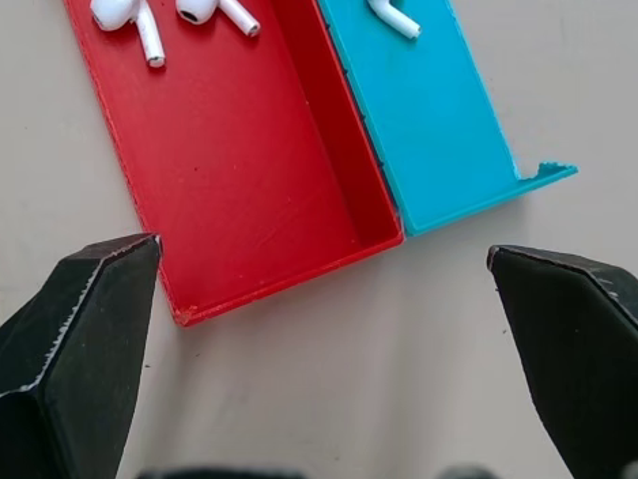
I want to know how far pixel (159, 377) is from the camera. Pixel (159, 377) sits about 16.2cm away.
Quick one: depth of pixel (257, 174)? The depth is 18.2cm.
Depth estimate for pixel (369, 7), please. Roughly 20.5cm.
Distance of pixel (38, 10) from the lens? The depth is 16.8cm.
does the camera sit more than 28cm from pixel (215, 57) no
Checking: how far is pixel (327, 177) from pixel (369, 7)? Roughly 7.2cm.
